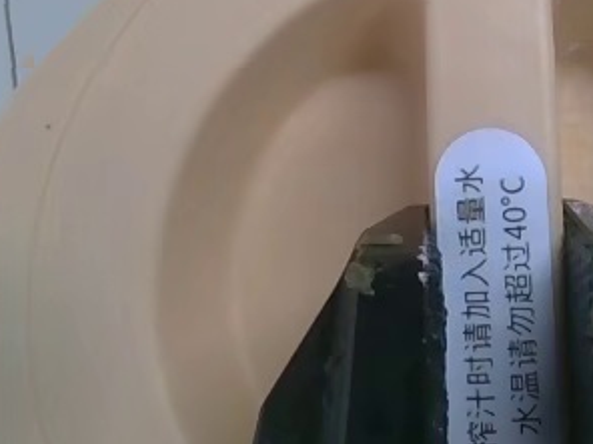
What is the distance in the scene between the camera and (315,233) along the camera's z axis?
119mm

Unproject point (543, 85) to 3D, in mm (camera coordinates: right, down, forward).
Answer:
(31, -17, 96)

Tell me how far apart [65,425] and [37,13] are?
10.20 inches

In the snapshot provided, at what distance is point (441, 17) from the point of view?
0.102m

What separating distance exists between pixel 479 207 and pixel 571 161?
0.027 m

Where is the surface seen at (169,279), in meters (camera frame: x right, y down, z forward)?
(-0.016, 0.007, 0.111)

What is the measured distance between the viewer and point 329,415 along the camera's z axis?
6.7cm

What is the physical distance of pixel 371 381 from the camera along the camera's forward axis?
0.068m

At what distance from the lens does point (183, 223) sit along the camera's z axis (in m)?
0.113

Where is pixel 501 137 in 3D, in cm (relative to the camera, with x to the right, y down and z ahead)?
(2.5, -1.0, 9.4)

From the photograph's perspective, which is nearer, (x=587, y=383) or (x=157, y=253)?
(x=587, y=383)

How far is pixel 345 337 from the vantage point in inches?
2.83

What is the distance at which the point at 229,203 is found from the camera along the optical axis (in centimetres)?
11.9

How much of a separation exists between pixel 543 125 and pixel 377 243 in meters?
0.027

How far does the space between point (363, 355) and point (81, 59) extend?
0.223 ft

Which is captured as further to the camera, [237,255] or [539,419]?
[237,255]

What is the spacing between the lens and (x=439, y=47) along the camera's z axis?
10.1 centimetres

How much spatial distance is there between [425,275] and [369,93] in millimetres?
49

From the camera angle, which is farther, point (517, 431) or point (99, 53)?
point (99, 53)

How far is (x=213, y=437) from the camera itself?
0.108m

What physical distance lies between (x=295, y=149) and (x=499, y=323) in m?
0.046
